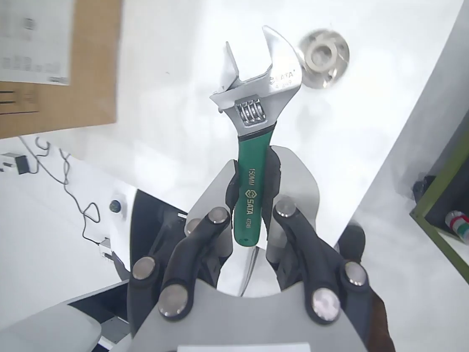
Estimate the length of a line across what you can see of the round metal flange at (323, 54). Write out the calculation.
Actual size: about 5.8 cm
Opposite edges: (319, 29), (329, 86)
Size in the image = sqrt((329 - 319)^2 + (86 - 29)^2) = 58 px
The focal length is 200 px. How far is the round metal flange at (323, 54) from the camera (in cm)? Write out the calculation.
Depth = focal length * actual size / size in the image = 200 * 5.8 / 58 = 20.0 cm
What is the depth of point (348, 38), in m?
0.200
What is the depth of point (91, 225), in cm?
129.2
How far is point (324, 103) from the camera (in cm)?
22.3
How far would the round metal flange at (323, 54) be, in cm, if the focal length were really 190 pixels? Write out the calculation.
Depth = focal length * actual size / size in the image = 190 * 5.8 / 58 = 19.0 cm
